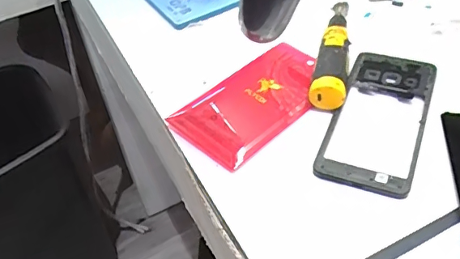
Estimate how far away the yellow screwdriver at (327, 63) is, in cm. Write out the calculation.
Edges: (347, 2), (320, 109)
Real size across the view: about 11.0 cm
Size in pixels = sqrt((347 - 320)^2 + (109 - 2)^2) = 110 px
Focal length: about 490 px
Distance from the camera = focal length * real size / size in pixels = 490 * 11.0 / 110 = 49.0 cm
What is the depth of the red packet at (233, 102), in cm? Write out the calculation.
Edges: (188, 142), (314, 58)
Real size across the view: about 14.2 cm
Size in pixels = sqrt((314 - 188)^2 + (142 - 58)^2) = 151 px
Distance from the camera = focal length * real size / size in pixels = 490 * 14.2 / 151 = 46.1 cm
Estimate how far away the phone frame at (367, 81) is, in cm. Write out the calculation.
Edges: (393, 56), (359, 188)
Real size across the view: about 12.0 cm
Size in pixels = sqrt((393 - 359)^2 + (188 - 56)^2) = 136 px
Distance from the camera = focal length * real size / size in pixels = 490 * 12.0 / 136 = 43.2 cm
